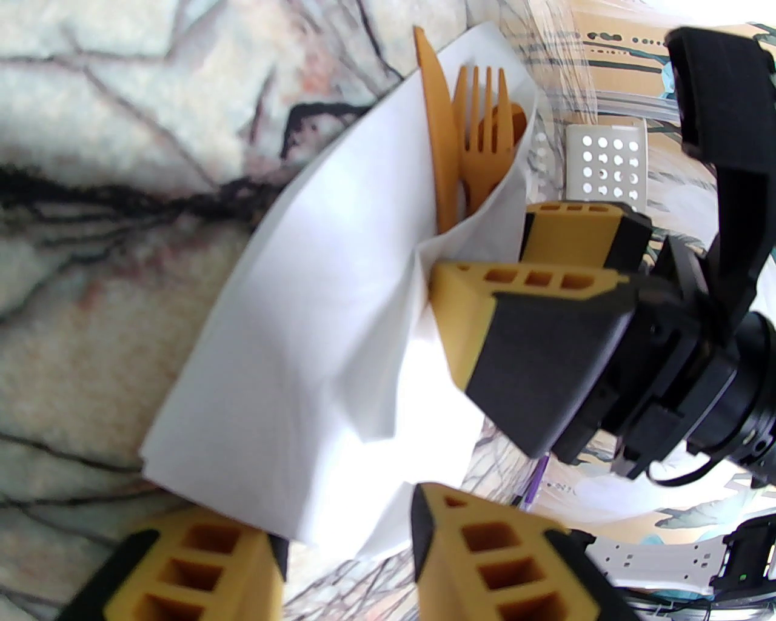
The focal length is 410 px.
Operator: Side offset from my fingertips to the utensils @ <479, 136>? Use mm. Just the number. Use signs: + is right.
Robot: 53
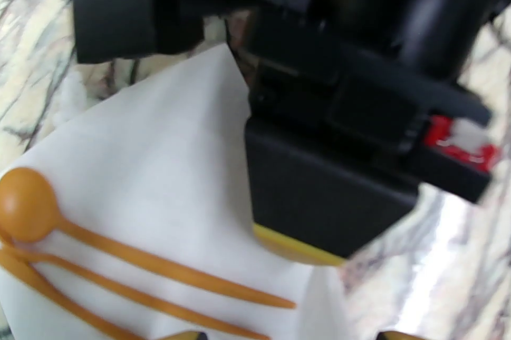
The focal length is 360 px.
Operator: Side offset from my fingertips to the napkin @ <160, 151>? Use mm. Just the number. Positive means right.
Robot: -56
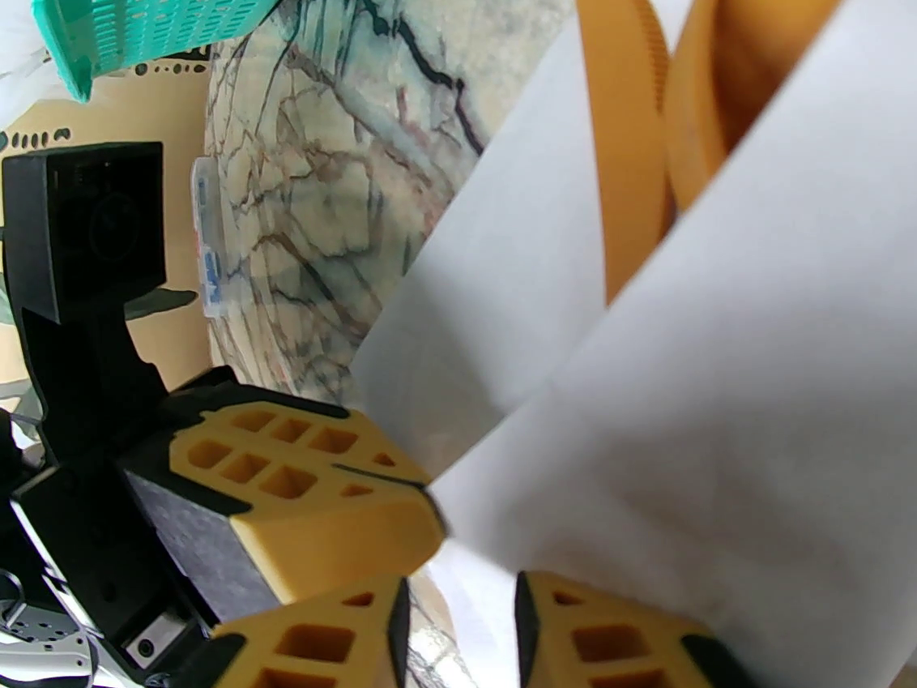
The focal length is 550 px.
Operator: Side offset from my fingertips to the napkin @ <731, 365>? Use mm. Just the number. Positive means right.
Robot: 27
